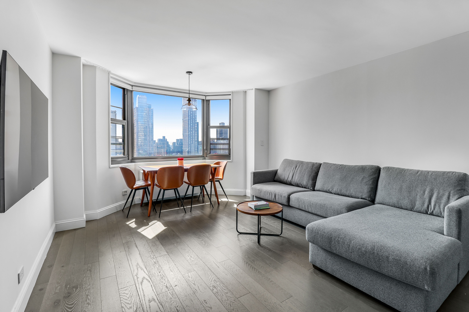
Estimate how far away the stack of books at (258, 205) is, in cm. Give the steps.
Opposite edges: (248, 205), (268, 203)
Physical size ≈ 26.4 cm
Apparent size = sqrt((268 - 248)^2 + (205 - 203)^2) = 20 px
Focal length ≈ 230 px
Distance = focal length * physical size / apparent size = 230 * 26.4 / 20 = 303.6 cm
